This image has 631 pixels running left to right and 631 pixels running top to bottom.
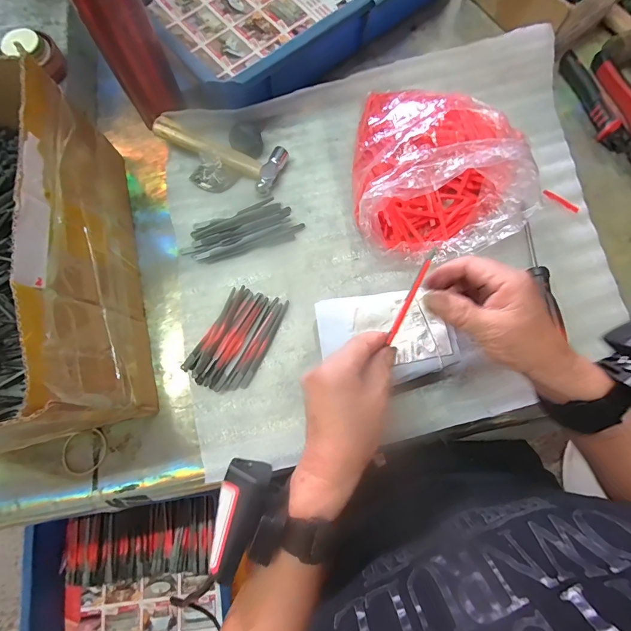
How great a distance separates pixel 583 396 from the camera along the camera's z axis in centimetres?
25.6

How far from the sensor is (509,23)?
49.6 centimetres

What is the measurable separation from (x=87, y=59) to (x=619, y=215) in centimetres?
69.0

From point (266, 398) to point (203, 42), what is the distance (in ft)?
1.59

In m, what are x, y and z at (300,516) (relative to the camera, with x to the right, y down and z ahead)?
(-0.010, 0.131, 0.236)

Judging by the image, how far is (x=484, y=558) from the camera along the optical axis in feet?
0.68

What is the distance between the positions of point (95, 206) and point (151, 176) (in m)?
0.12

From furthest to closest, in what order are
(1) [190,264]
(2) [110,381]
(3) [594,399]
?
1. (1) [190,264]
2. (2) [110,381]
3. (3) [594,399]

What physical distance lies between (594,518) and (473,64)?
507mm

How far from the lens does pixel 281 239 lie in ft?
1.38

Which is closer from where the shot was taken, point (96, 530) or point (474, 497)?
point (474, 497)

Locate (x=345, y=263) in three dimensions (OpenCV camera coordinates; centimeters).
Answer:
(3.4, -5.9, 41.1)

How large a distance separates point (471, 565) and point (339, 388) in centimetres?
12.4

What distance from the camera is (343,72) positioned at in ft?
1.62

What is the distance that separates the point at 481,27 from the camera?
0.51 meters

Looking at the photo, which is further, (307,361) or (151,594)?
(151,594)

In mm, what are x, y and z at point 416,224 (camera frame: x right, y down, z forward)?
(116, -105, 416)

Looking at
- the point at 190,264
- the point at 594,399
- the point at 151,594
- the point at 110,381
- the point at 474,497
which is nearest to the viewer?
the point at 594,399

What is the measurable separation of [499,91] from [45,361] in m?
0.58

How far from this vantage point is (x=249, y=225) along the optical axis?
40.9cm

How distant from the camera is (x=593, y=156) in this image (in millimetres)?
464

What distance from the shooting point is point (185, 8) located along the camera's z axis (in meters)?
0.51
